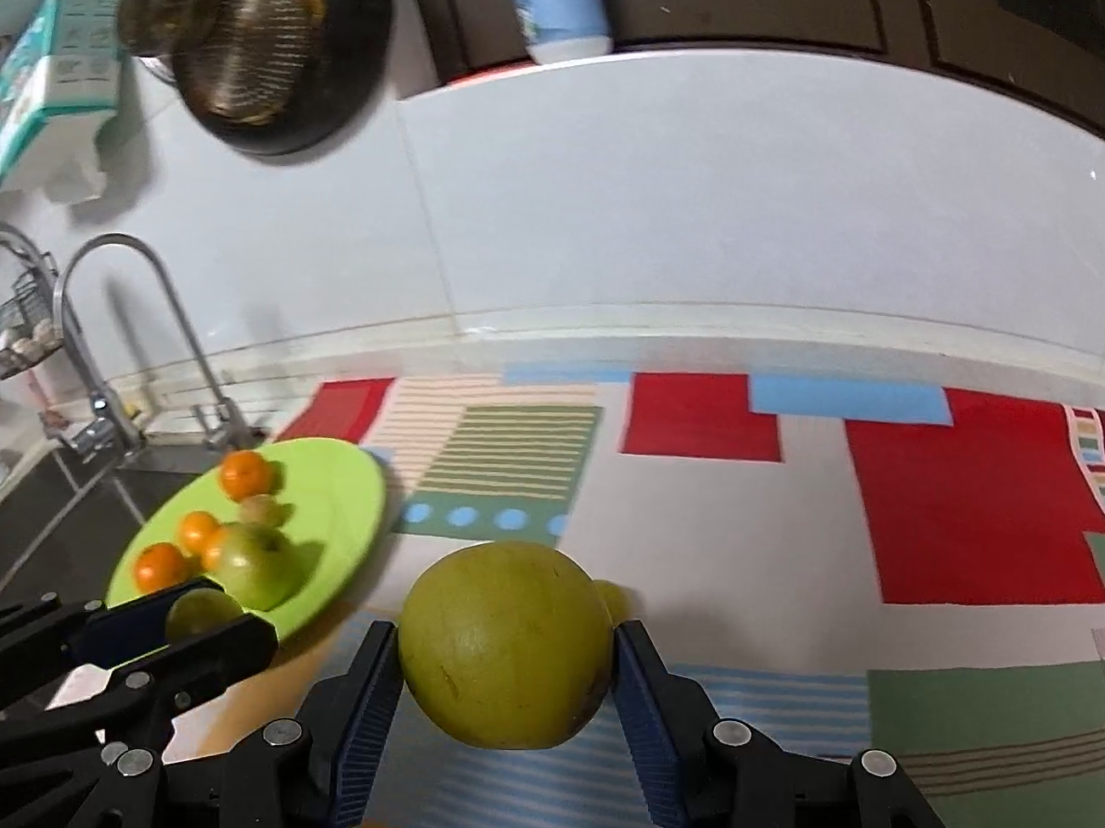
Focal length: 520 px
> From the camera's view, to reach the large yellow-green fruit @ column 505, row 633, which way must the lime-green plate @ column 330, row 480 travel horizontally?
right
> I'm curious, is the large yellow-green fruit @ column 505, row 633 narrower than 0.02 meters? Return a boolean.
false
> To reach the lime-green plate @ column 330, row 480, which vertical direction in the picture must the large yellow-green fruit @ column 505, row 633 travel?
up
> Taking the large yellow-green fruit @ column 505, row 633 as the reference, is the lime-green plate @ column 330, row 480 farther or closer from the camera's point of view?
farther
